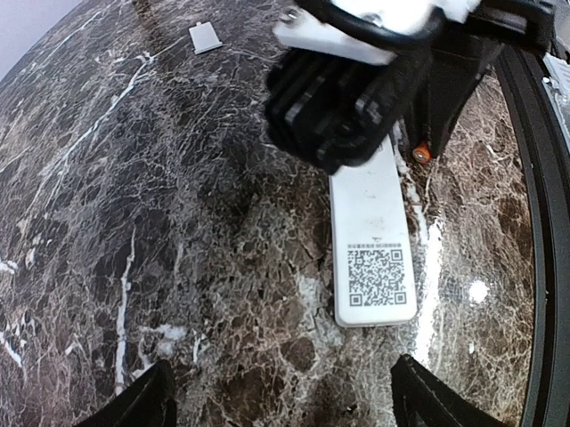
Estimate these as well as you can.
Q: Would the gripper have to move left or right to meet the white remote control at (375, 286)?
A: Right.
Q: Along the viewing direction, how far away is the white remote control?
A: Roughly 5 inches from the viewpoint.
